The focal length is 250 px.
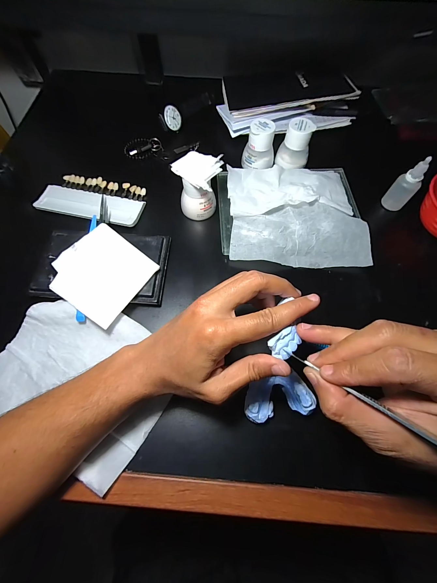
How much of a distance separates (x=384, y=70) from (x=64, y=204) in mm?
627

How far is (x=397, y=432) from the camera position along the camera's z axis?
149 millimetres

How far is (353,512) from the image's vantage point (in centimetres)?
21.7

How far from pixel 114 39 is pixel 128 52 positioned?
2.7 cm

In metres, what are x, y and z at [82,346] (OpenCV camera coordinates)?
(-0.152, 0.062, 0.276)

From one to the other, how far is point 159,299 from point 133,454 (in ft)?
0.518

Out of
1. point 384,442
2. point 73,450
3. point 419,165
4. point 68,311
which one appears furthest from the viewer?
point 419,165

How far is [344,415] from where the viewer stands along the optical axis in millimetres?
158

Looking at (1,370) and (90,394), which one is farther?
(1,370)

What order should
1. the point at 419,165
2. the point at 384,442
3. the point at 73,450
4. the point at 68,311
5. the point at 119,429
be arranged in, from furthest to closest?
the point at 419,165 > the point at 68,311 > the point at 119,429 > the point at 73,450 > the point at 384,442

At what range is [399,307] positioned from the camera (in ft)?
0.988

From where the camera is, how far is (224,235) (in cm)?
33.9

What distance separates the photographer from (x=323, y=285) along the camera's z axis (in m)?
0.318

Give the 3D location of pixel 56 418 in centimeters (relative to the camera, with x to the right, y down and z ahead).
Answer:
(-12.6, 9.9, 19.2)

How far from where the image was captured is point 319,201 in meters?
0.335

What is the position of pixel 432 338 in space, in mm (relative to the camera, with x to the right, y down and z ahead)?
(129, 28, 149)

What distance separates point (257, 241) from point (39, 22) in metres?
0.572

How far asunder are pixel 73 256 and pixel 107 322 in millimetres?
99

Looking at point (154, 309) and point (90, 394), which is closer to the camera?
point (90, 394)

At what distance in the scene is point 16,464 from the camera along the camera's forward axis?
0.179m

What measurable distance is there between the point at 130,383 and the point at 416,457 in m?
0.202

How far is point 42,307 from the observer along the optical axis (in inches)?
10.74

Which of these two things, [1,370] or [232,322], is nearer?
[232,322]
